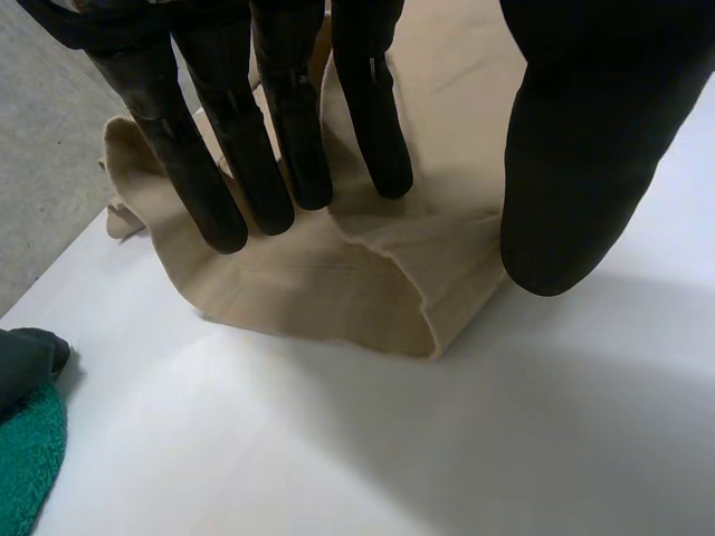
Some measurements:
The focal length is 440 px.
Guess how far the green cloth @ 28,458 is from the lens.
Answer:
Estimated at 204 mm.
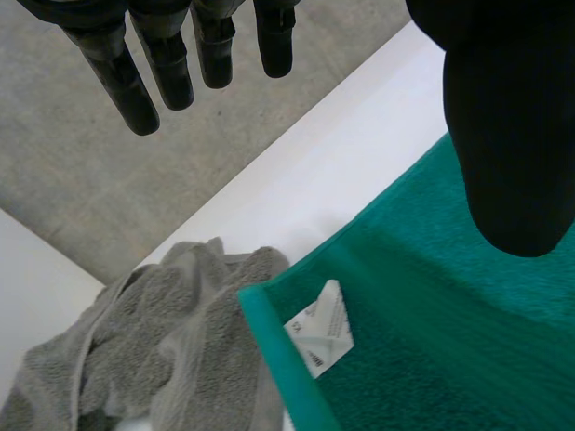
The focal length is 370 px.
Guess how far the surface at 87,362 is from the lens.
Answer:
Estimated at 269 mm.
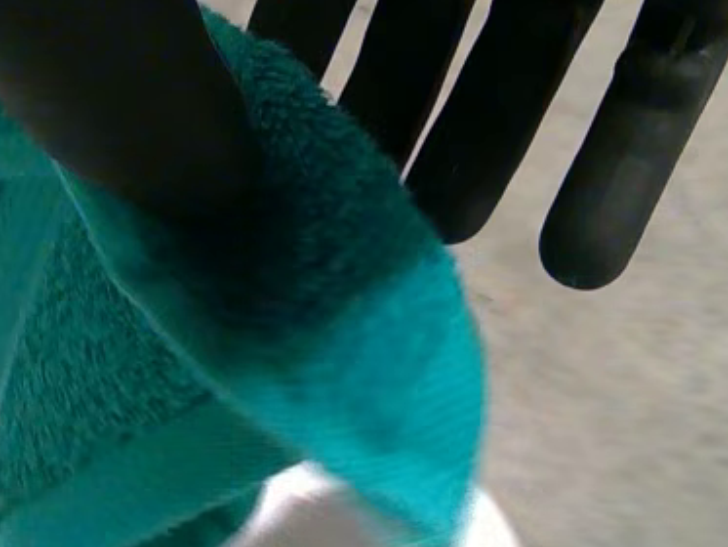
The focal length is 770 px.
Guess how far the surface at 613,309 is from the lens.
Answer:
Estimated at 675 mm.
